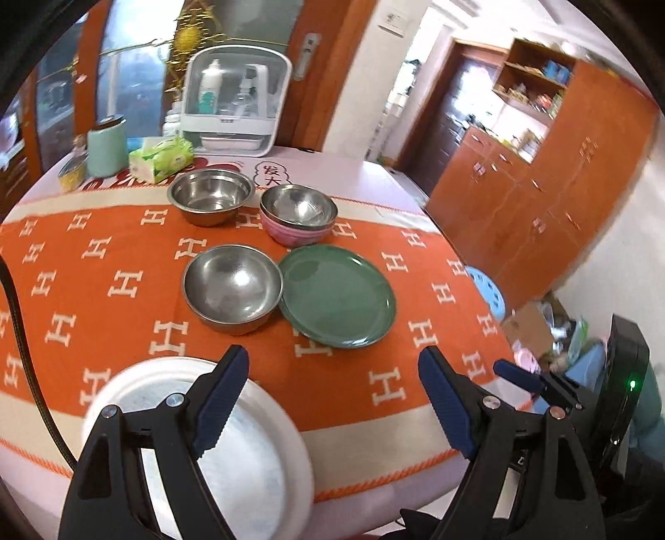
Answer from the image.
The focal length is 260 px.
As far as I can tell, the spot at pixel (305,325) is 0.305 m from the camera.
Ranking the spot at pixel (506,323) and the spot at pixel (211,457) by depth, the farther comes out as the spot at pixel (506,323).
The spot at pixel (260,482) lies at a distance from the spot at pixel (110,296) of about 0.281 m.
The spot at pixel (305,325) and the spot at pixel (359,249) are 0.200 m apart.
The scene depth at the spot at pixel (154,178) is 0.398 m.
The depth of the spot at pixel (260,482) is 0.169 m.
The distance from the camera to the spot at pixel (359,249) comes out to 0.451 m.
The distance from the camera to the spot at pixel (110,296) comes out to 0.238 m.
